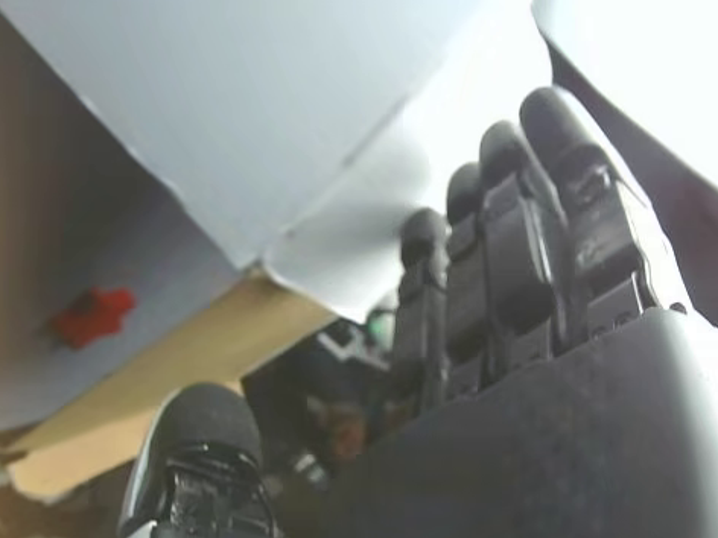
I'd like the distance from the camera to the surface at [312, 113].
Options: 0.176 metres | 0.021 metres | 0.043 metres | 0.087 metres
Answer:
0.176 metres
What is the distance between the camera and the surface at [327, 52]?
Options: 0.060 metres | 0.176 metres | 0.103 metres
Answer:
0.176 metres
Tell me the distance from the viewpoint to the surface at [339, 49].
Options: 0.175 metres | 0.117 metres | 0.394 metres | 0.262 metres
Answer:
0.175 metres
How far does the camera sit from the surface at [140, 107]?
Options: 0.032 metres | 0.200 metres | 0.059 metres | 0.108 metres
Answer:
0.200 metres
